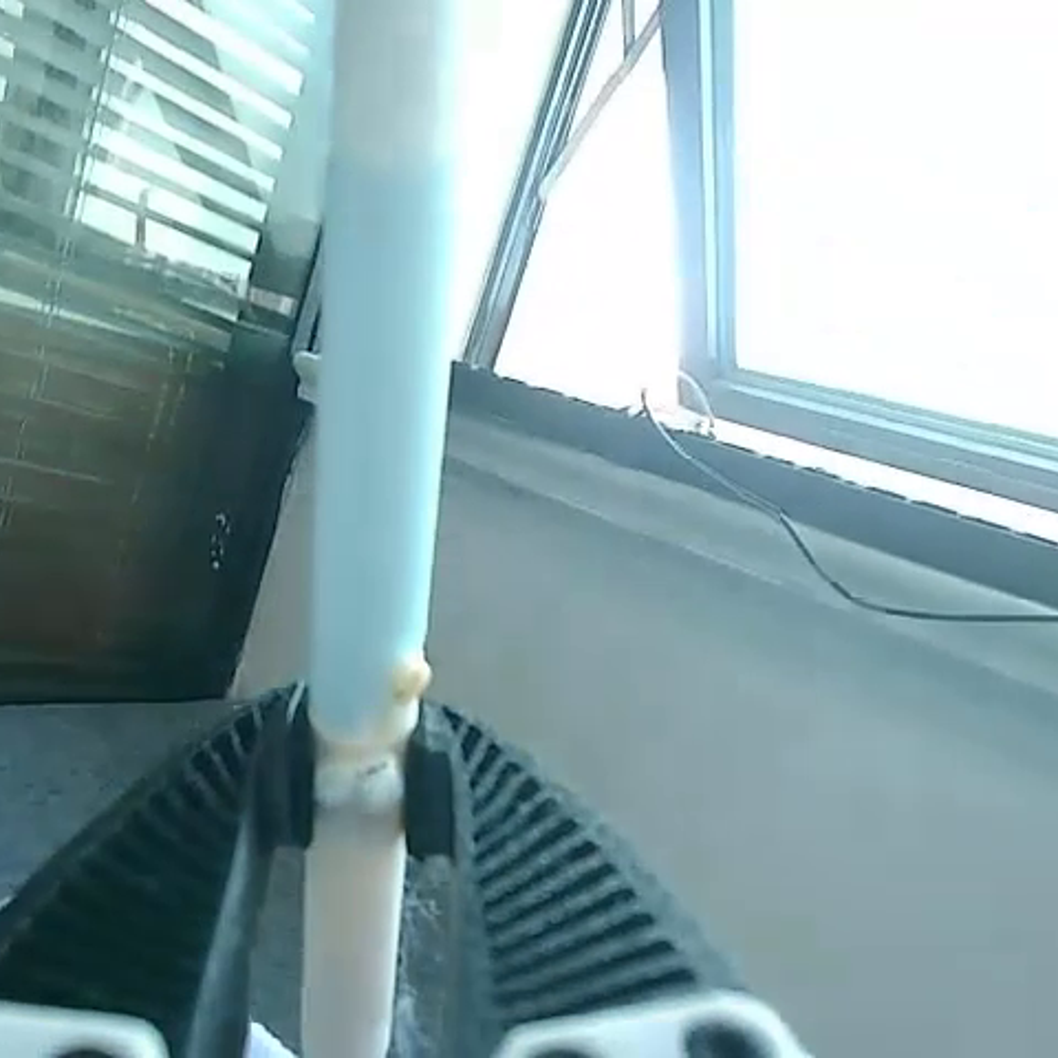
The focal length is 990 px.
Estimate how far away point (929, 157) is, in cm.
76.1
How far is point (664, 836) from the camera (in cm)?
47.7
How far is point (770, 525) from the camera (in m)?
0.429
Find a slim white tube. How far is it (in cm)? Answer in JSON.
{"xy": [384, 329], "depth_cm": 9.9}
